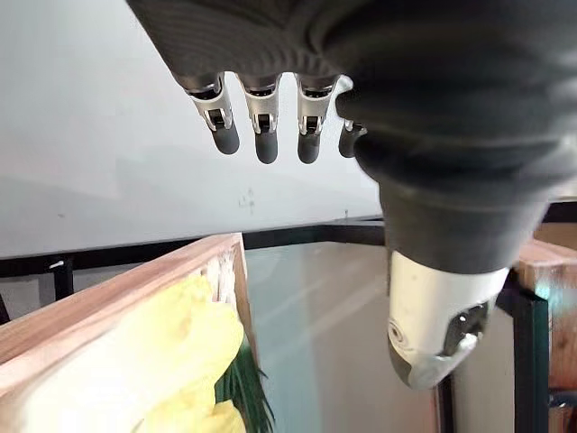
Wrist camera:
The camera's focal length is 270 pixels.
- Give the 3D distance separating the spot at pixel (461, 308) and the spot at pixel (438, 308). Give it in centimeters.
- Around 0.5 cm.
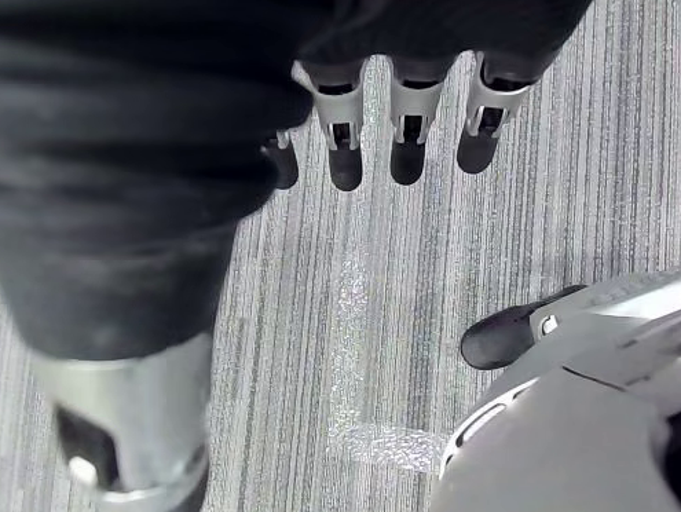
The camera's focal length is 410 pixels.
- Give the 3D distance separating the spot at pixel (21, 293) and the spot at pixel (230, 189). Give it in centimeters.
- Around 3.4 cm.
